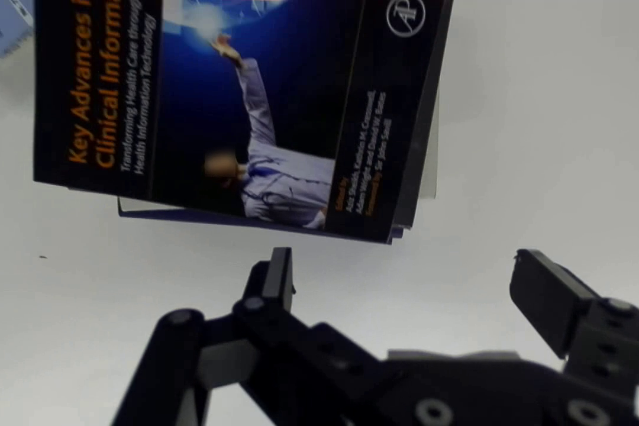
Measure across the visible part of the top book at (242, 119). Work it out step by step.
Real size ≈ 23.2 cm
Edges: (36, 117), (431, 121)
Size in the image = sqrt((431 - 36)^2 + (121 - 117)^2) = 395 px
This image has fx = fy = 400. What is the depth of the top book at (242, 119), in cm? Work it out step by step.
Distance from the camera = focal length * real size / size in the image = 400 * 23.2 / 395 = 23.5 cm
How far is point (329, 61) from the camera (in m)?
0.23
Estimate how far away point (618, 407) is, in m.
0.07
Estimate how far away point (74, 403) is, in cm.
44.3
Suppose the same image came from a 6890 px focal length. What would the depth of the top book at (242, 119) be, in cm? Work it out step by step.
Distance from the camera = focal length * real size / size in the image = 6890 * 23.2 / 395 = 404.7 cm
